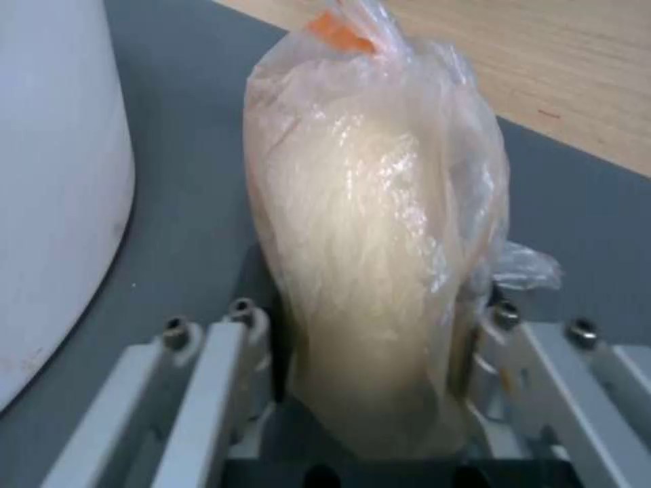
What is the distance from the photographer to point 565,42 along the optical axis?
0.756 ft

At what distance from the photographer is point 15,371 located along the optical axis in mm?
104

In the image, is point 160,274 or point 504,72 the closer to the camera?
point 160,274

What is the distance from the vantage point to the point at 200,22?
0.764 ft

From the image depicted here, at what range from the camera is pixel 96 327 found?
11.2 cm

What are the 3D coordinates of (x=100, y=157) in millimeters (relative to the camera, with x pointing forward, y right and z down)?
(123, -85, -25)

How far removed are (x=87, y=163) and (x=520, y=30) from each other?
27.5 centimetres

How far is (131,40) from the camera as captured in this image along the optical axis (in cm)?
21.6

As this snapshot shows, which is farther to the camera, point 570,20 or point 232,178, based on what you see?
point 570,20

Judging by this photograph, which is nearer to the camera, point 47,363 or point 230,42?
point 47,363

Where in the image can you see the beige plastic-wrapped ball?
[366,257]

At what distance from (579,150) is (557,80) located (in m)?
0.057

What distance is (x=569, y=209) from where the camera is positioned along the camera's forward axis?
0.144 m

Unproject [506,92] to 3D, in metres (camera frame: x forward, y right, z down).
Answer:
(0.194, 0.107, -0.068)

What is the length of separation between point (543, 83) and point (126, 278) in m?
0.237

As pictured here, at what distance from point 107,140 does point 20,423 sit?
7.6 cm

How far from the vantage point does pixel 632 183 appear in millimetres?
153

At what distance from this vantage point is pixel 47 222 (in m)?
0.105
